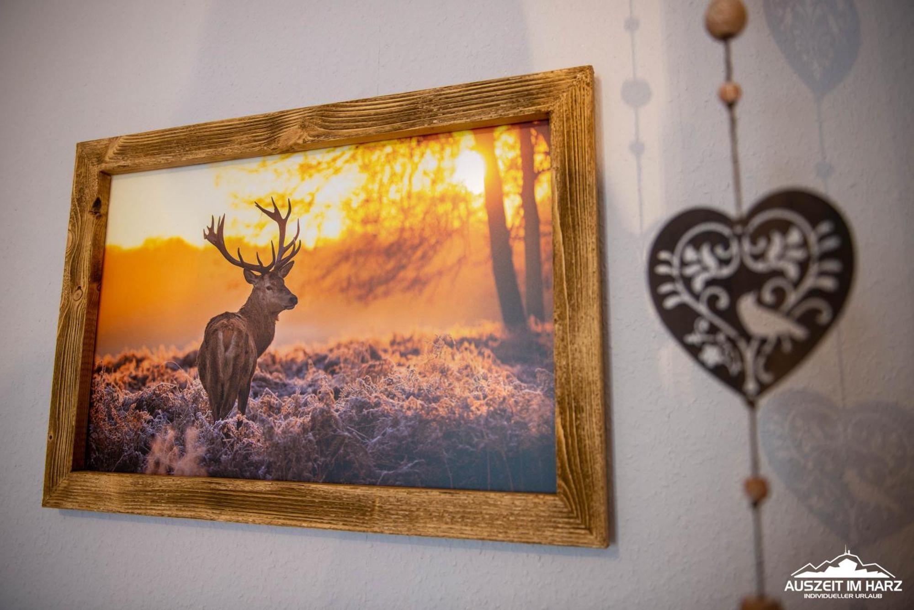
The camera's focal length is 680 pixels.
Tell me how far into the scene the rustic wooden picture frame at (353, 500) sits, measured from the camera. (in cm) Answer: 73.3 cm
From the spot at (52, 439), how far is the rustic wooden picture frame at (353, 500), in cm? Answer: 42.2 cm
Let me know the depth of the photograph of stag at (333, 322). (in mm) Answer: 781 mm
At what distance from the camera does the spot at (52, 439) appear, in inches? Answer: 33.8 in
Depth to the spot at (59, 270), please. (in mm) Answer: 923 mm
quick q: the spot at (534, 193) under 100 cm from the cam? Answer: yes
